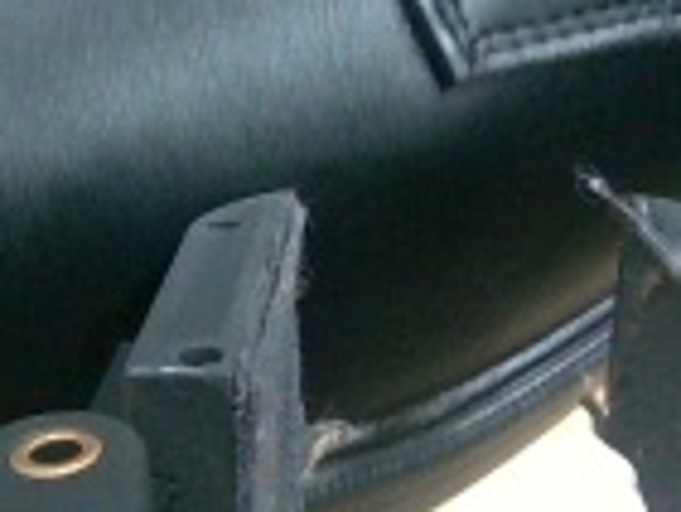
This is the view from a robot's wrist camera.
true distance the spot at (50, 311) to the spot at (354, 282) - 0.034 m
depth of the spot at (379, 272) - 0.123 m
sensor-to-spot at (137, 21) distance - 0.121 m
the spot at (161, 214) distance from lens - 0.104 m
